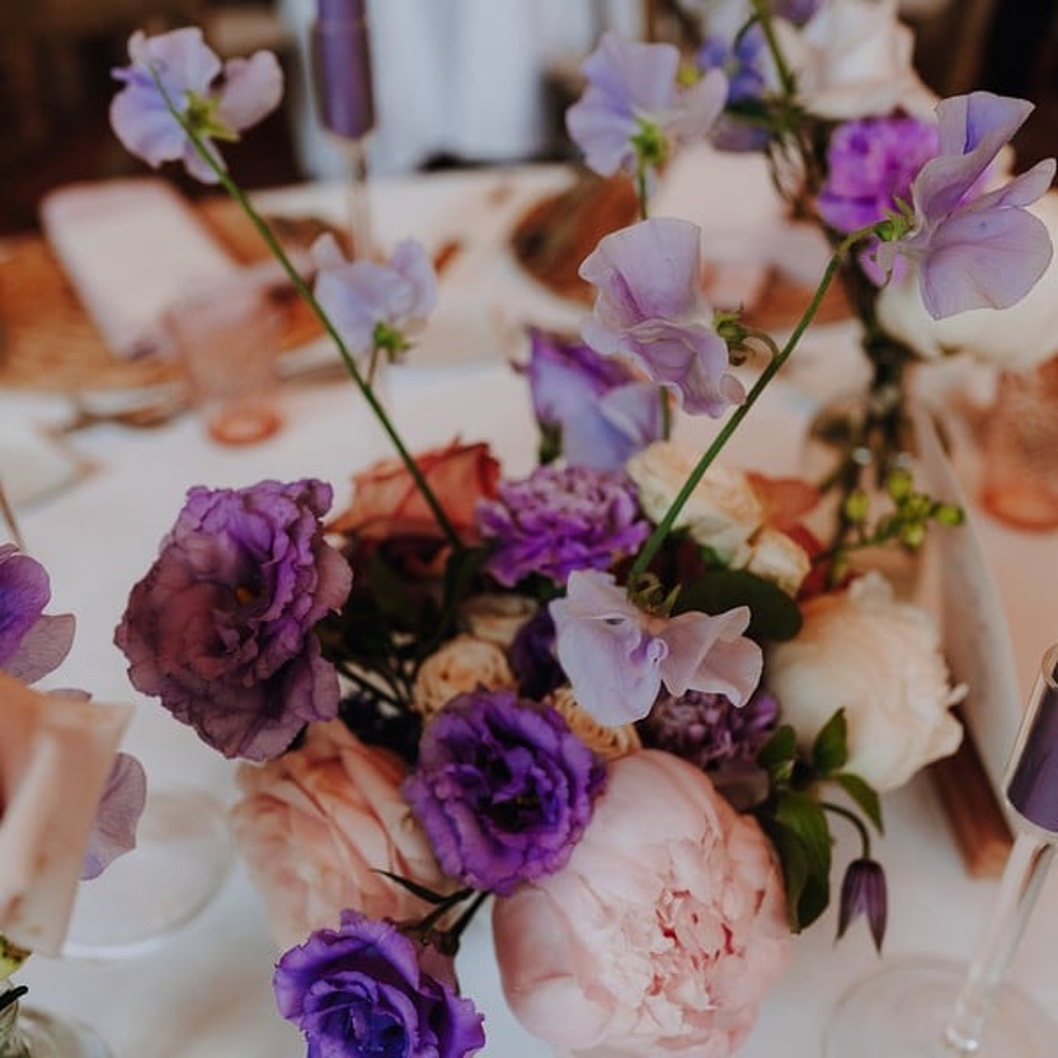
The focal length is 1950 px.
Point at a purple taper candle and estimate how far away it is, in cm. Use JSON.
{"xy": [1039, 753], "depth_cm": 60.5}
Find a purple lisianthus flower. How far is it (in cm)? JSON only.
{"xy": [238, 618], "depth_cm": 59.7}
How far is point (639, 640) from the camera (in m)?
0.570
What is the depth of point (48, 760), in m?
0.462
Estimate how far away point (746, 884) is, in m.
0.623
